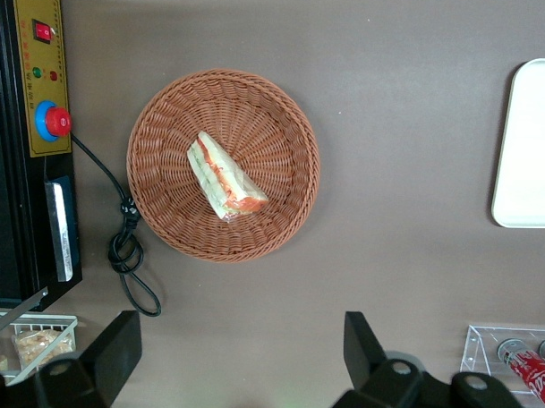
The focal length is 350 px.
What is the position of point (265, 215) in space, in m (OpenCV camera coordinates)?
(-0.012, 0.019, 0.577)

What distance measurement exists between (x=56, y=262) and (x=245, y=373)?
392 mm

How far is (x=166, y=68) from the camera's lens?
1.785 feet

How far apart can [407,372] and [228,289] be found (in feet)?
1.798

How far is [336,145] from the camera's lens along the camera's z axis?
56.4 centimetres

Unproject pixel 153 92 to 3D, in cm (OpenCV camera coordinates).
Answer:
(-19.0, -17.8, 55.3)

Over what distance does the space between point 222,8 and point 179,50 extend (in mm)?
91

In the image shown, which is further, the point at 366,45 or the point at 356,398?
the point at 366,45

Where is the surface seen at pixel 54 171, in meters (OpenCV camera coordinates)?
(-0.328, -0.049, 0.517)

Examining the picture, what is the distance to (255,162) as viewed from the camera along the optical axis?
0.552 metres

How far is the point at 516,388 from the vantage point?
0.656 m

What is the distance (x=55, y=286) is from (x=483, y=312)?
72.4 cm

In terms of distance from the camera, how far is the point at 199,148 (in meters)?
0.524

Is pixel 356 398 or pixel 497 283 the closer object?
pixel 356 398

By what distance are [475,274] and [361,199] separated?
24.7cm

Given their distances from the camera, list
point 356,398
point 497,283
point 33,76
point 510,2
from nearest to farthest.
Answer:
point 356,398 → point 33,76 → point 510,2 → point 497,283

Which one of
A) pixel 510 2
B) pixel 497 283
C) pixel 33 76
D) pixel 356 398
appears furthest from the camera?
pixel 497 283

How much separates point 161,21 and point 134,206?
0.954 ft

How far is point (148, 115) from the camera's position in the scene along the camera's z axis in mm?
504

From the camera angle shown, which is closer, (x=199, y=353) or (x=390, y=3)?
(x=390, y=3)

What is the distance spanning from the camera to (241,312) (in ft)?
2.084

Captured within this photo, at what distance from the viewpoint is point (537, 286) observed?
0.609m

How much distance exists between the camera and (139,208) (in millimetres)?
535
